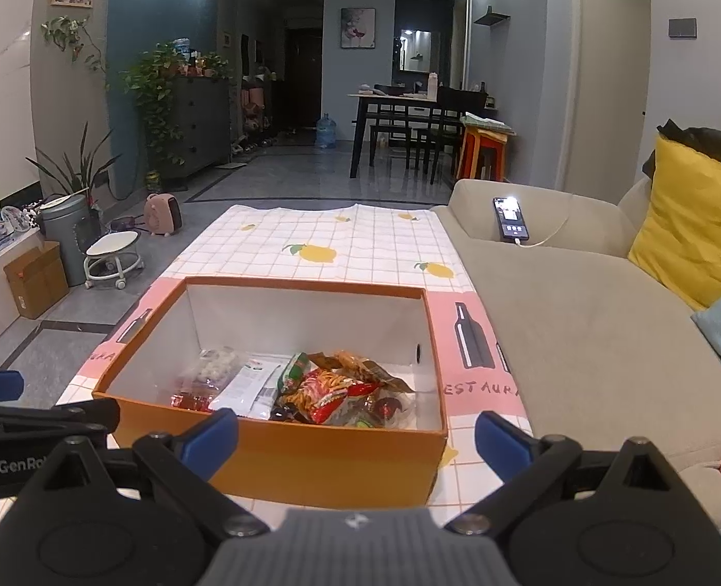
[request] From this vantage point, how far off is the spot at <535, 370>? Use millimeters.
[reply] That's 487 mm.
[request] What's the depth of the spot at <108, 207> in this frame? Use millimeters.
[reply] 2279 mm or so.
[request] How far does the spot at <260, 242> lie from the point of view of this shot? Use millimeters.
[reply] Somewhere near 828 mm.
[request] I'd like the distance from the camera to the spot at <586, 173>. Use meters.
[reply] Around 2.251 m.
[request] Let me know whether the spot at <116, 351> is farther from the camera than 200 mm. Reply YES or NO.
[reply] YES
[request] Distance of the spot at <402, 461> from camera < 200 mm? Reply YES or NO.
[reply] NO
